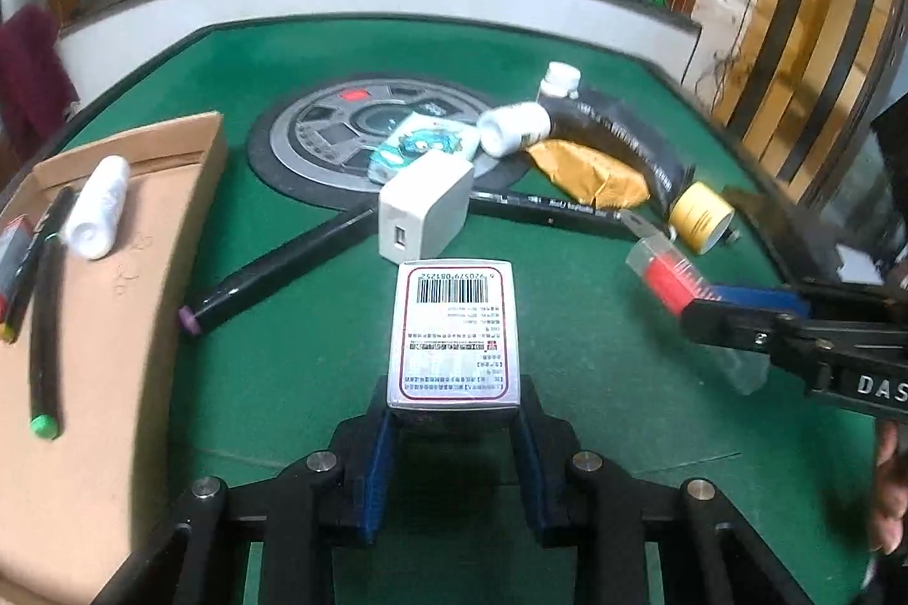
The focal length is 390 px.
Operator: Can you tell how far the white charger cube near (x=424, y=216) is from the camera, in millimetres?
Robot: 163 millimetres
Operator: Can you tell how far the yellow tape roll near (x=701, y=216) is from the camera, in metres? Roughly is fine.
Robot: 0.21 metres
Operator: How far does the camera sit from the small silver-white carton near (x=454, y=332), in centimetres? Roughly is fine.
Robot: 10 centimetres
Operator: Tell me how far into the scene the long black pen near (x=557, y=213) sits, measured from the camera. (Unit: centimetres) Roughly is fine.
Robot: 22 centimetres
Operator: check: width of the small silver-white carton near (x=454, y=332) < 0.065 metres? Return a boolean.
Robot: True
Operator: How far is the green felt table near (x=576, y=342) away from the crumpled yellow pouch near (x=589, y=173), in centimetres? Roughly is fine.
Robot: 11 centimetres
